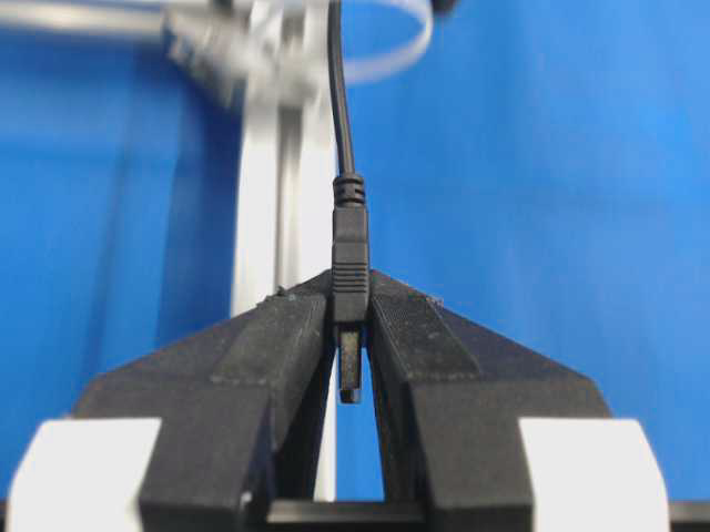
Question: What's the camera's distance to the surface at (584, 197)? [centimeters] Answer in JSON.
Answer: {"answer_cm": 27.0}

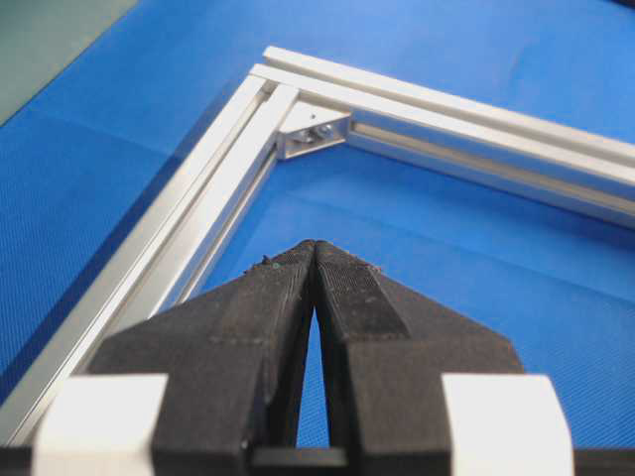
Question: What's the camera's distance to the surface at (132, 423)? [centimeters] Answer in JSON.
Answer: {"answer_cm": 6.5}

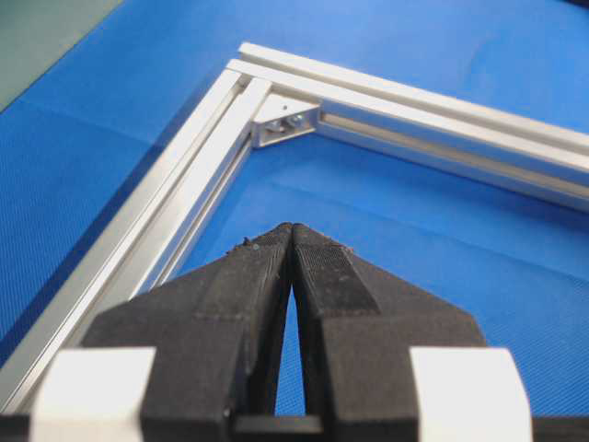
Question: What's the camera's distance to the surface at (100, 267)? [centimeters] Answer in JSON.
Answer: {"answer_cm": 23.1}

